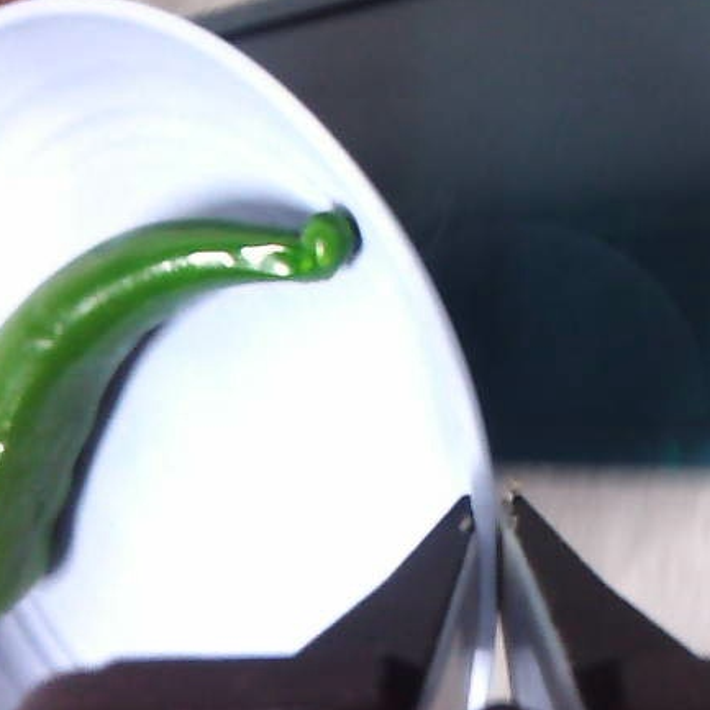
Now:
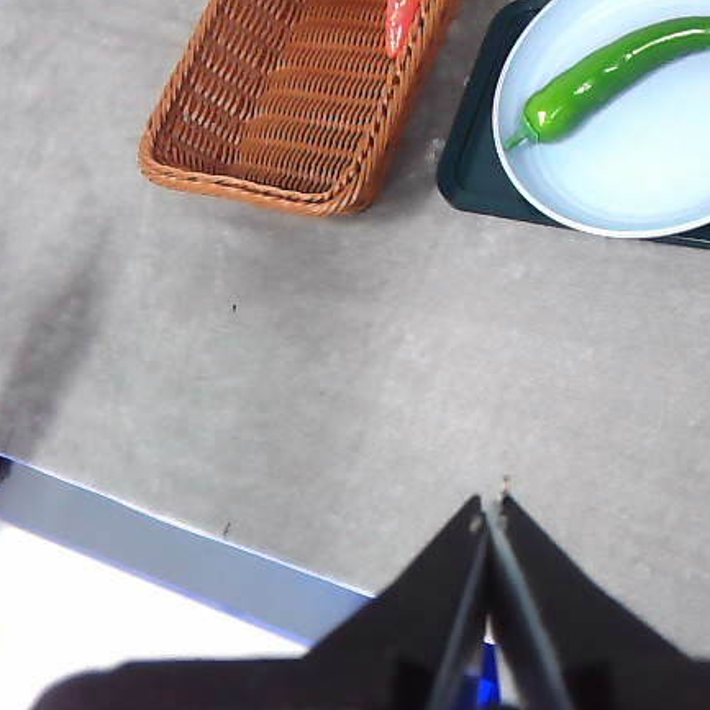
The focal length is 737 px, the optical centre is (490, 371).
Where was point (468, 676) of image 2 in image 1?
on the gripper
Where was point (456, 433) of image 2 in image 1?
out of view
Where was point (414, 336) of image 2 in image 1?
hidden
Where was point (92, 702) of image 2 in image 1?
on the gripper
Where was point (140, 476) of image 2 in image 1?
out of view
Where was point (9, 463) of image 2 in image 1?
out of view
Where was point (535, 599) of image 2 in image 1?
on the gripper
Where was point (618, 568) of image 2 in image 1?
out of view
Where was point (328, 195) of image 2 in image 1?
out of view
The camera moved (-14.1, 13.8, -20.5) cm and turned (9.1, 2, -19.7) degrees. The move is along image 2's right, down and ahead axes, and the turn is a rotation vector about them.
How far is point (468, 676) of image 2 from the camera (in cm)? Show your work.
Same point in image 1: it moves with the camera, so can't triangulate
Estimated depth ~ 10.2 cm
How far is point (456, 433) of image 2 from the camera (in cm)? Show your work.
Same point in image 1: out of view, so can't triangulate
Estimated depth ~ 44.6 cm
